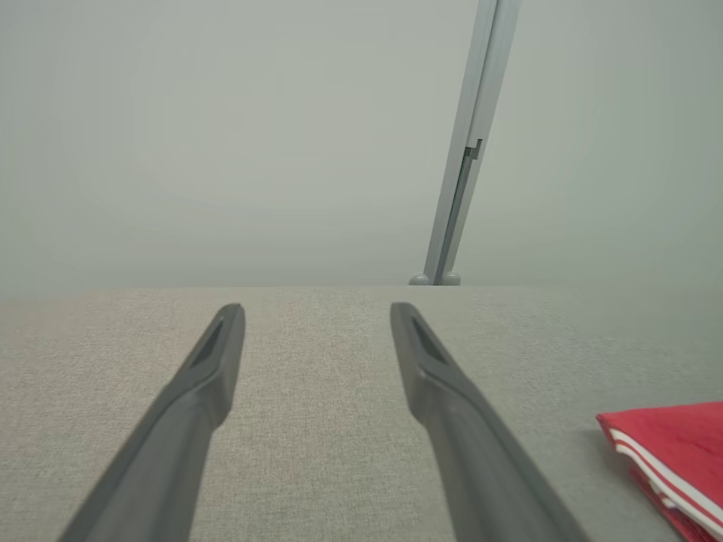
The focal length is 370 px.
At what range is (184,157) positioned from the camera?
59.6 centimetres

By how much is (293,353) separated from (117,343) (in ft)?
0.50

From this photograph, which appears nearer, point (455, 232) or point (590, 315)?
point (590, 315)

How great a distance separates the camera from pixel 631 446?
0.23 m

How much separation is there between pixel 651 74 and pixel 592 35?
14.8 centimetres

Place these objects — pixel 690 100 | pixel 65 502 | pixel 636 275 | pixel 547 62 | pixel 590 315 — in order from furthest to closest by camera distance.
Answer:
pixel 636 275 → pixel 690 100 → pixel 547 62 → pixel 590 315 → pixel 65 502

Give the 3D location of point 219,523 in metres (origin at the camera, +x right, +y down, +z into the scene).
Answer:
(-0.071, 0.128, 0.172)

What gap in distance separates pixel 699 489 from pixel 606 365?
5.01 inches

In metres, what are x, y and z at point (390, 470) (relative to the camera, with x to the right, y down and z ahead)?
(0.018, 0.117, 0.211)

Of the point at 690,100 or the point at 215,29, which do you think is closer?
the point at 215,29

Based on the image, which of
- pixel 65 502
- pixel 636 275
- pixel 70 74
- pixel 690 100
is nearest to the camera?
pixel 65 502

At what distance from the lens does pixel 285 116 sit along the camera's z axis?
60.2 cm

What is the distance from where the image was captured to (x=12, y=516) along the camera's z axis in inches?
6.27

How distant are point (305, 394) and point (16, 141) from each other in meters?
0.65

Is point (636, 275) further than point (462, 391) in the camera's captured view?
Yes

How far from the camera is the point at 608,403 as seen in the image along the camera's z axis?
283mm

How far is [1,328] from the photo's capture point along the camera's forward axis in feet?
1.00

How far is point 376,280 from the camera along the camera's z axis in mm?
771

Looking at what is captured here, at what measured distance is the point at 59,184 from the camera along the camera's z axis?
1.868 feet

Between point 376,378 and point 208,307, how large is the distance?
0.19m

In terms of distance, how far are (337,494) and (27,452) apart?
18.6 cm

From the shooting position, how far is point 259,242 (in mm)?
687

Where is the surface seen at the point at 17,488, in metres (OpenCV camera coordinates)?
(-0.187, 0.119, 0.172)
